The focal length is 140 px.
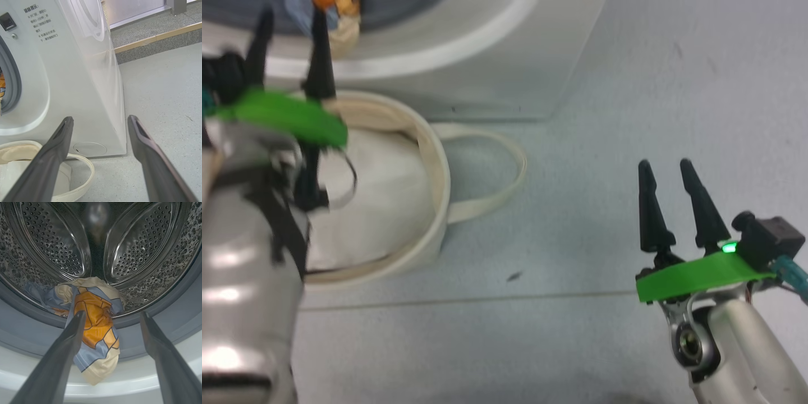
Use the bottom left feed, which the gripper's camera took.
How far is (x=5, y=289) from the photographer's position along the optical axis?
238 mm

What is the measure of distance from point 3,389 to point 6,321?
0.431 ft

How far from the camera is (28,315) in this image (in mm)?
244

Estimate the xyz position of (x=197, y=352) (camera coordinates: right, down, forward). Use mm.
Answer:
(144, 74, 192)

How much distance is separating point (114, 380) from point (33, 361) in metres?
0.143

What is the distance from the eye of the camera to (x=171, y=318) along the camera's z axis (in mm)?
176

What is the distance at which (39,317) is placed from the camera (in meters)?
0.250

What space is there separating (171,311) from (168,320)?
0.014 metres

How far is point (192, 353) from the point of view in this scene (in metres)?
0.195

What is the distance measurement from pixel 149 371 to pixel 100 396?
0.109 m

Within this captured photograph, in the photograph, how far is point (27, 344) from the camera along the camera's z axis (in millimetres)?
215

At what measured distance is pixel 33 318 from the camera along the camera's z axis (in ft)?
0.802

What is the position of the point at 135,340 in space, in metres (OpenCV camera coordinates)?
(0.050, 0.057, 0.203)

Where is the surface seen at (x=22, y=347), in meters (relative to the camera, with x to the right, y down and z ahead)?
(-0.113, 0.064, 0.213)

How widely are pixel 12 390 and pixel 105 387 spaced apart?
162mm

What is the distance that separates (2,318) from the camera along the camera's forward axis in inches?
8.27

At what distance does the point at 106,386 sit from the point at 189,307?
0.207m

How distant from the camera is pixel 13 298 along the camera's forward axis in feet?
0.793
